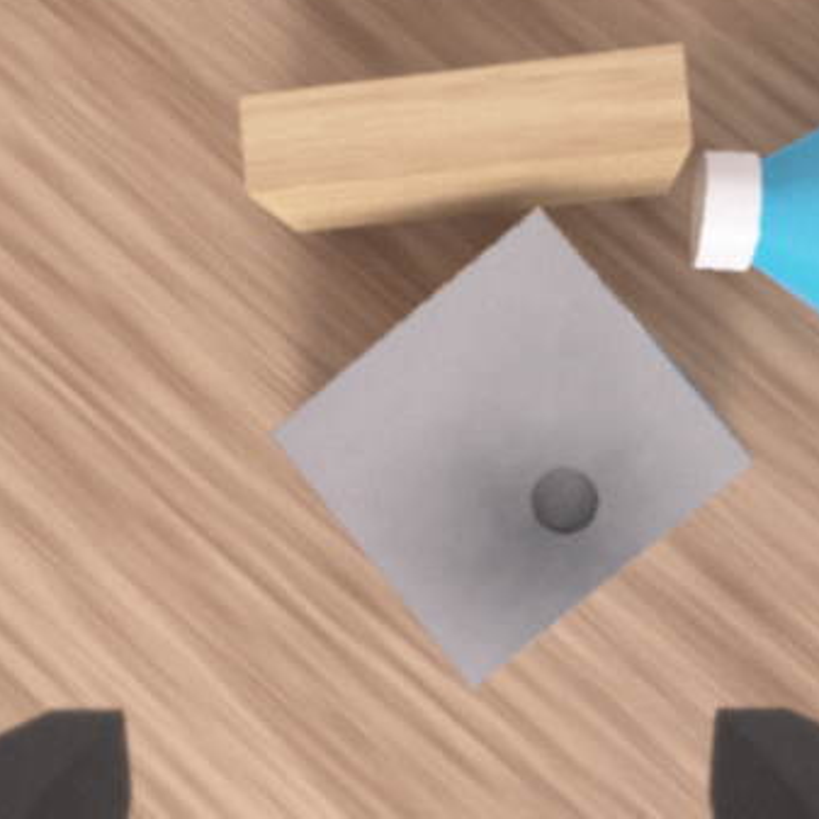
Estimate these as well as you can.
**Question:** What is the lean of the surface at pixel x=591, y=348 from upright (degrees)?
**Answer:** 90

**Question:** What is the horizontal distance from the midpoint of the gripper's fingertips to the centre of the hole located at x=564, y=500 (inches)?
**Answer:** 0.8

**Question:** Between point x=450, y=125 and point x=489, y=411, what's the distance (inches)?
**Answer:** 2.8

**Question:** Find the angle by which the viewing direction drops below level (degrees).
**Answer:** 83

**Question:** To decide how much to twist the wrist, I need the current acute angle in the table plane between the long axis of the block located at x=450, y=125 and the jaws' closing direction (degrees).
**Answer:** 4

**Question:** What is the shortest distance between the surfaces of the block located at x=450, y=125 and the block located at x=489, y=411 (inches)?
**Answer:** 0.3

